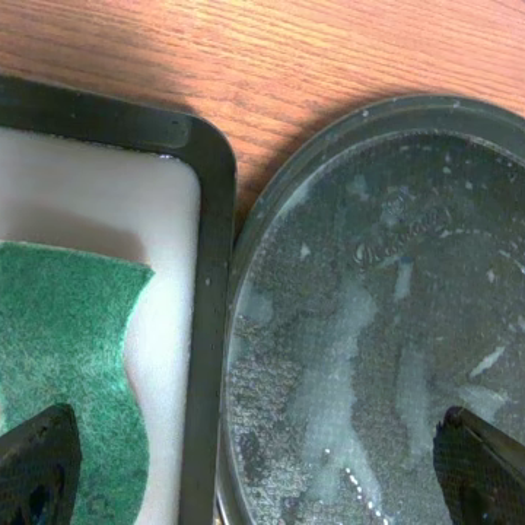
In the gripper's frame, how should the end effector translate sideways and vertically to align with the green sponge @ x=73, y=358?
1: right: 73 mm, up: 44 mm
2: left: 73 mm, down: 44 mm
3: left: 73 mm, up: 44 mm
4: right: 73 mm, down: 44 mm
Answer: 2: left: 73 mm, down: 44 mm
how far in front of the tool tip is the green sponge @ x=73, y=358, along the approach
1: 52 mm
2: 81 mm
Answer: 2: 81 mm
